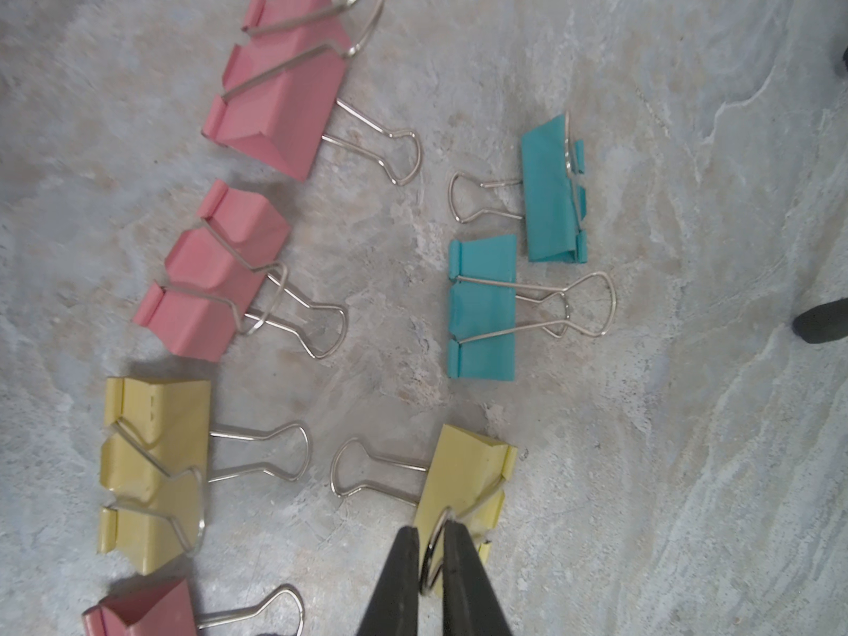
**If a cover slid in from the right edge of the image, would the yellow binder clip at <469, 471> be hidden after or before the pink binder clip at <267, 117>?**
before

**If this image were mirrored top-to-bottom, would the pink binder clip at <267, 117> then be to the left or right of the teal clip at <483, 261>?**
left

